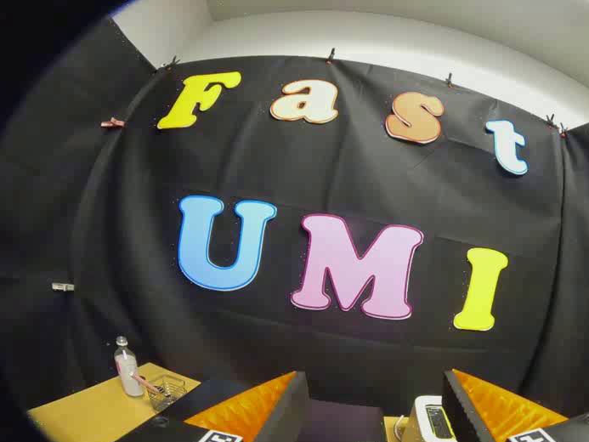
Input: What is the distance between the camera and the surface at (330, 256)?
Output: 30.8 inches.
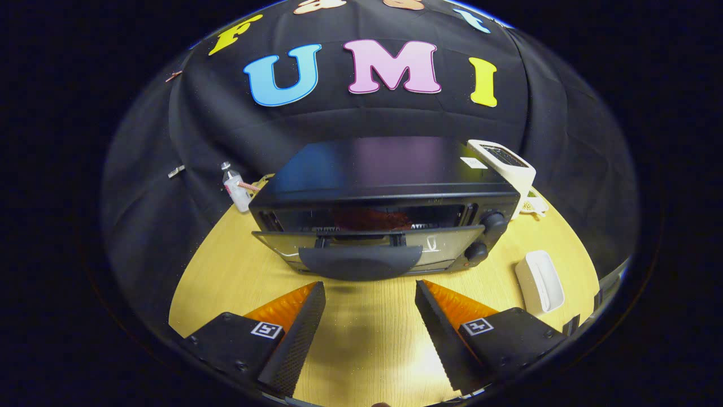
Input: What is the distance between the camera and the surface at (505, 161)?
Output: 12.5 inches.
